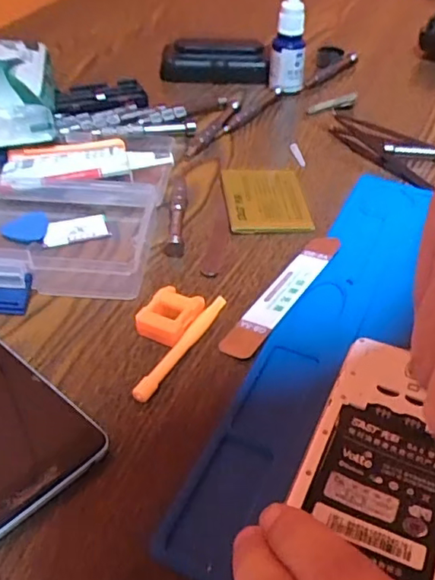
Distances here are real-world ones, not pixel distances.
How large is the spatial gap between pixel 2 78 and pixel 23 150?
52 millimetres

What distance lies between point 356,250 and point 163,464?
7.38 inches

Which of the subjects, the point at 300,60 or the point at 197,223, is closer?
the point at 197,223

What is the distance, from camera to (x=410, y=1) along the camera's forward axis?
78.5 centimetres

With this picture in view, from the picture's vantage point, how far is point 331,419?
0.249m

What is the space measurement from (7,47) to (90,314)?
307 mm

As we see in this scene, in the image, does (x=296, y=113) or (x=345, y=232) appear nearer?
(x=345, y=232)

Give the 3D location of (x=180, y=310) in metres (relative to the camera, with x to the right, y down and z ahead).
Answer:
(-0.020, 0.012, 0.305)

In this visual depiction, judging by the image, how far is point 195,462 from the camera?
9.52 inches

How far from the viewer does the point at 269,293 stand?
1.076 feet

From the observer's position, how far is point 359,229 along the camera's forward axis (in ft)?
1.229

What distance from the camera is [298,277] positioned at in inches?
13.20

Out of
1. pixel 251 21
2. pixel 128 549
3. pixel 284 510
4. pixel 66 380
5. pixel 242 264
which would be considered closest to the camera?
pixel 284 510

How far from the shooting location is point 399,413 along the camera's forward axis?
253 millimetres

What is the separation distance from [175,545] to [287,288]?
16.4 centimetres

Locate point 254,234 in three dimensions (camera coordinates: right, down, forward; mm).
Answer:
(24, -35, 375)

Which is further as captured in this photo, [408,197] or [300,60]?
[300,60]

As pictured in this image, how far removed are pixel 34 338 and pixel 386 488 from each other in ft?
0.628

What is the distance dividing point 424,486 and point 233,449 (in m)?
0.084

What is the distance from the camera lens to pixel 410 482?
229 mm

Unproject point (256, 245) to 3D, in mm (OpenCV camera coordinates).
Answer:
(25, -27, 367)

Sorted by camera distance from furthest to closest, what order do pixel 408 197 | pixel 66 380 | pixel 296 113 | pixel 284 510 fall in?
1. pixel 296 113
2. pixel 408 197
3. pixel 66 380
4. pixel 284 510

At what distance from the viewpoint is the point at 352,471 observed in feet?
0.760
